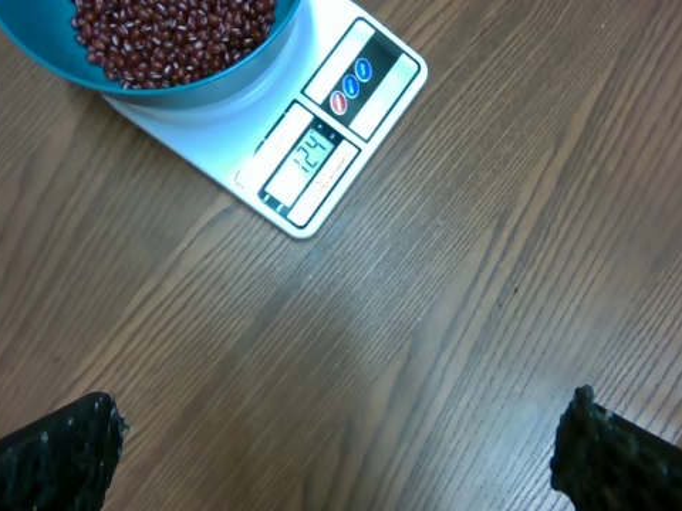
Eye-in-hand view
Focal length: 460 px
With depth held fixed, what translation aligns the gripper with the white scale @ column 317, row 148? Measure in millimetres. A rough figure will do. Just the number. Use signs: + is right and down. [-19, -2]
How far apart are the fingertips and the bright blue bowl @ column 39, row 58? Measure in millimetres. A rough figure will do. Just the number. 224
Looking down the gripper's axis, how far ahead of the tips is the white scale @ column 317, row 148? Measure in millimetres. A rough figure will do. Just the number. 234
